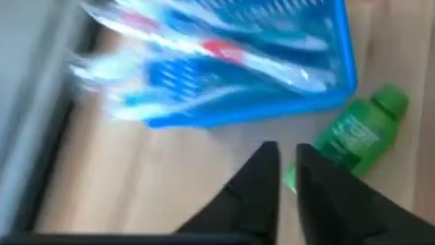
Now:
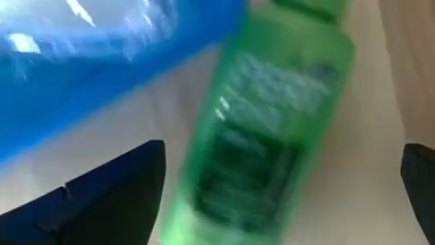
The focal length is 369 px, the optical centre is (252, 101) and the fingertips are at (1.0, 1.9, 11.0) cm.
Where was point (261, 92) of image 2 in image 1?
[351, 130]
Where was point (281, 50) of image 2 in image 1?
[366, 119]
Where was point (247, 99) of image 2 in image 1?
[345, 131]
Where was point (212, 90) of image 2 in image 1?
[334, 122]
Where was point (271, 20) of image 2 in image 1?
[366, 106]
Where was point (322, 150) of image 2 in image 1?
[370, 165]
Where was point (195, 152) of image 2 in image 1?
[318, 143]
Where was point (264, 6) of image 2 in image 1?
[367, 101]
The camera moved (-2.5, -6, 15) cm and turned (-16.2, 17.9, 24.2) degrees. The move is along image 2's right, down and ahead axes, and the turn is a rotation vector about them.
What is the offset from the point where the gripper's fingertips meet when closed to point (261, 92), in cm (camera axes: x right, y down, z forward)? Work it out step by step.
Match in image 1: (351, 130)
Lens distortion: small
Without the rotation = (351, 130) rotated by (16.2, -17.9, -24.2) degrees = (218, 8)
Disparity in y = 8 - 92 = -84 px
Pixels from centre = 8 - 101 = -93 px
Depth = (focal length · move down - pixels from centre · move ahead) / disparity = (369 · (-6) - (-93) · 15) / (-84) = (-2214 - (-1395)) / (-84) = -819 / (-84) = 9.8 cm
Right of the camera = (x - centre x) · depth / focal length = (261 - 252) · 9.8 / 369 = 0.2 cm
Down from the camera = (y - centre y) · depth / focal length = (92 - 101) · 9.8 / 369 = -0.2 cm
Offset = (right, down, depth) - fingertips = (0.2, -0.2, 9.8) - (1.0, 1.9, 11.0) = (-0.8, -2.1, -1.2) cm
Is that point where the fingertips would close? no
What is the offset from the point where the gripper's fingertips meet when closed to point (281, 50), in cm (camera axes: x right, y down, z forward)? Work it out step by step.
Match in image 1: (366, 119)
Lens distortion: small
Without the rotation = (366, 119) rotated by (16.2, -17.9, -24.2) degrees = (227, -8)
Disparity in y = -8 - 50 = -58 px
Pixels from centre = -8 - 101 = -109 px
Depth = (focal length · move down - pixels from centre · move ahead) / disparity = (369 · (-6) - (-109) · 15) / (-58) = (-2214 - (-1635)) / (-58) = -579 / (-58) = 10.0 cm
Right of the camera = (x - centre x) · depth / focal length = (281 - 252) · 10.0 / 369 = 0.8 cm
Down from the camera = (y - centre y) · depth / focal length = (50 - 101) · 10.0 / 369 = -1.4 cm
Offset = (right, down, depth) - fingertips = (0.8, -1.4, 10.0) - (1.0, 1.9, 11.0) = (-0.2, -3.3, -1.0) cm
Is that point where the fingertips would close? no
